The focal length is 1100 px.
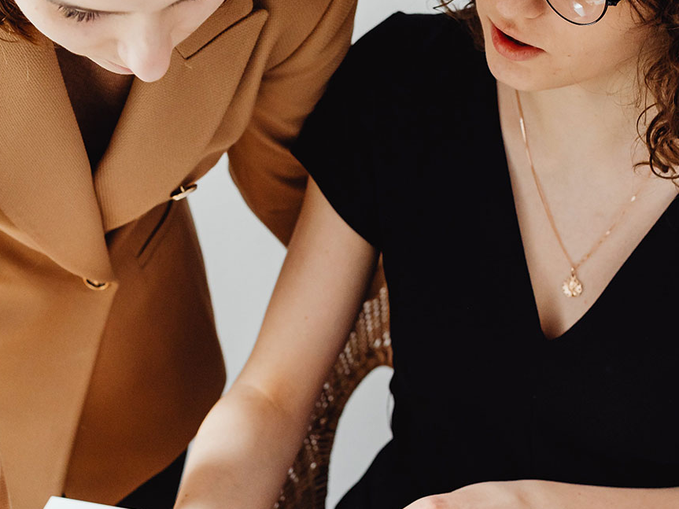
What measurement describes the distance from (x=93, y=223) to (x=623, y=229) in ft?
1.81

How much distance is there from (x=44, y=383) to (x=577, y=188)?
65 cm

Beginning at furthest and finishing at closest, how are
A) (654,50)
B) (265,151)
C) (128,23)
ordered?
(265,151), (654,50), (128,23)

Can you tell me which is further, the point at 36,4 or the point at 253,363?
the point at 253,363

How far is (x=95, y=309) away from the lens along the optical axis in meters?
1.24

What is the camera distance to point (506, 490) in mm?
1019

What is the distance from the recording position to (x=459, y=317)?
48.0 inches

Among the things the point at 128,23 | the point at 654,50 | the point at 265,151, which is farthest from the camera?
the point at 265,151

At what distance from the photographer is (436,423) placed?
1.28 m

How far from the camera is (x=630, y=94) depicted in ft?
3.75

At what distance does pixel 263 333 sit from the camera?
1.25 m

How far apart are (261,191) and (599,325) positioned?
432mm

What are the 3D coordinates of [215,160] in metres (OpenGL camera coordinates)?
(-0.14, 0.10, -1.21)

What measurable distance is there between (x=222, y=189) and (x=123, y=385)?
0.48 metres

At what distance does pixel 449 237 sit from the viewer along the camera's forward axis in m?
1.22

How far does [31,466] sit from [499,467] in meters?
0.57

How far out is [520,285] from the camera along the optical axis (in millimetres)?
1186

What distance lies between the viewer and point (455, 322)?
1.22m

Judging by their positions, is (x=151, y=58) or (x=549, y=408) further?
(x=549, y=408)

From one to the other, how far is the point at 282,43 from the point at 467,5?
0.72 feet

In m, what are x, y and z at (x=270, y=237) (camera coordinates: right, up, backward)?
(-0.11, 0.03, -1.76)

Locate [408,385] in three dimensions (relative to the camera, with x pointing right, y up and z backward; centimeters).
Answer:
(8, -16, -131)

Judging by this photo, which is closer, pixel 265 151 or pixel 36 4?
pixel 36 4
